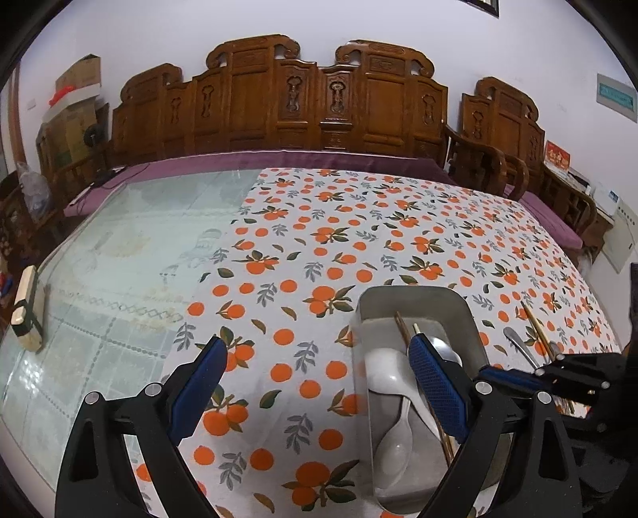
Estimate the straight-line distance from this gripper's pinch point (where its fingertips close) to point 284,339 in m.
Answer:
0.134

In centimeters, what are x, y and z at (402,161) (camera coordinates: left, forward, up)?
(-40.8, 105.3, 52.9)

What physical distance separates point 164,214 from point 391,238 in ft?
1.538

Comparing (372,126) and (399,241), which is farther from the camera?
(372,126)

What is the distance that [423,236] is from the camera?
16.00 inches

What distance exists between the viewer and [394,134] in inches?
42.46

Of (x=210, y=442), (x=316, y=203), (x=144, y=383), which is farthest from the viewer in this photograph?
(x=316, y=203)

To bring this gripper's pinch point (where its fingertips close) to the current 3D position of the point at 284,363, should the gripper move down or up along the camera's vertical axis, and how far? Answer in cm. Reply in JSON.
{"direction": "down", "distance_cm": 5.8}

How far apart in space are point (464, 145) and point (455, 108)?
410 millimetres

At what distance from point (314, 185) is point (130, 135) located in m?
1.495

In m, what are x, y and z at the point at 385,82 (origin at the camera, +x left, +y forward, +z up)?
(-0.345, 0.947, 0.967)

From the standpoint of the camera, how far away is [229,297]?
294 millimetres

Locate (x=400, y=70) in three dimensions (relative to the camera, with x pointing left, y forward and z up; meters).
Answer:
(-0.426, 0.899, 1.043)

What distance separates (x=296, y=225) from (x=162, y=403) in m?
0.371

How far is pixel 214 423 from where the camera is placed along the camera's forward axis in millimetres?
180

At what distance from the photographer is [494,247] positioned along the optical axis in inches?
15.79

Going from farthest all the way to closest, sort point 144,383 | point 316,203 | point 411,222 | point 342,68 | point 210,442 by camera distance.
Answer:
point 342,68, point 316,203, point 411,222, point 144,383, point 210,442

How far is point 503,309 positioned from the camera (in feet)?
0.938

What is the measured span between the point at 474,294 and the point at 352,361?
0.215m

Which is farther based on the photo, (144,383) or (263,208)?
(263,208)

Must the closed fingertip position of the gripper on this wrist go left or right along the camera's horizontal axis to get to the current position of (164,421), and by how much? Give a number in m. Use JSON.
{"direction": "left", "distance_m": 0.050}

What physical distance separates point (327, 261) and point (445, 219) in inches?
11.56

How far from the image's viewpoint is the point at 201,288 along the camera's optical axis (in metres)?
0.299

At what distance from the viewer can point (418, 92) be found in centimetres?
95.2

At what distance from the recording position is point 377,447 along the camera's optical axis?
16.9 cm

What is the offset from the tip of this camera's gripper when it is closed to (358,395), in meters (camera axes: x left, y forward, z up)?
(-0.036, 0.067, -0.076)
